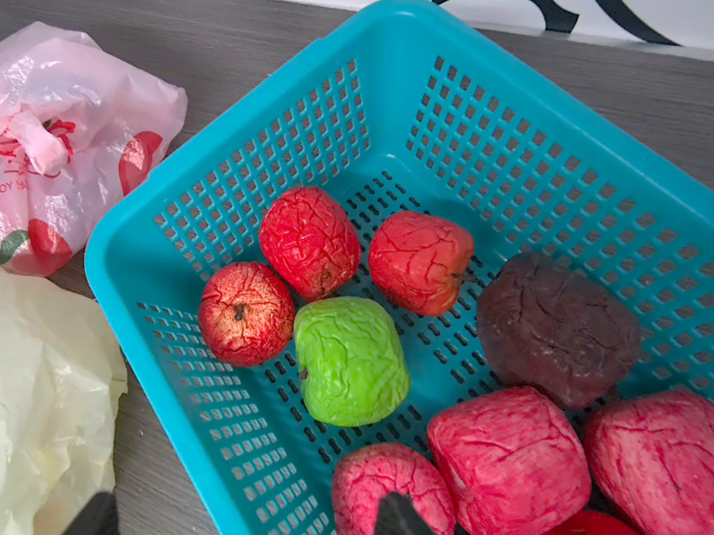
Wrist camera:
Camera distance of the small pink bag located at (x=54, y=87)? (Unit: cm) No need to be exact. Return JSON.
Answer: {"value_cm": 29}
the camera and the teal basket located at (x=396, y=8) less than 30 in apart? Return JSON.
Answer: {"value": true}
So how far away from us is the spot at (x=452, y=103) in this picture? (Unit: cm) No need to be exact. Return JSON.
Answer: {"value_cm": 30}
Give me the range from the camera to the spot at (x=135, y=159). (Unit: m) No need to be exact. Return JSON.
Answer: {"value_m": 0.33}
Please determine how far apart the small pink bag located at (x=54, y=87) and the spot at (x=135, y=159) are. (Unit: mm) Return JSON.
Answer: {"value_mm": 77}
